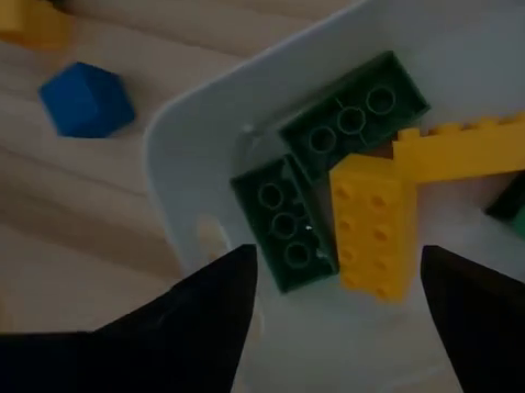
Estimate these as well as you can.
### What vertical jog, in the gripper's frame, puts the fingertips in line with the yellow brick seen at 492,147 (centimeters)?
up 2.4

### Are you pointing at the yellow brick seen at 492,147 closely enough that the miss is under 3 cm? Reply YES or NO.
NO

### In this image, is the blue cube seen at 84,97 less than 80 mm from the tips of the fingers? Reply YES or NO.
NO

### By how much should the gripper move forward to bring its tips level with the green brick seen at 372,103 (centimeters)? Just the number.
7.5

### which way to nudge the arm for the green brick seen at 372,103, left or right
right

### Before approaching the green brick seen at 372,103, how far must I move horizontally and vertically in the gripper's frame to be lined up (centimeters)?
right 1.9, up 3.8

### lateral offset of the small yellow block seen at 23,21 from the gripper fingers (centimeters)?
left 16.2

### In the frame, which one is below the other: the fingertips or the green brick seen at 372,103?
the fingertips

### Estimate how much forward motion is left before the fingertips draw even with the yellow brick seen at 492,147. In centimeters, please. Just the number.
4.7

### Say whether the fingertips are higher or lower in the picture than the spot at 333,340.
higher

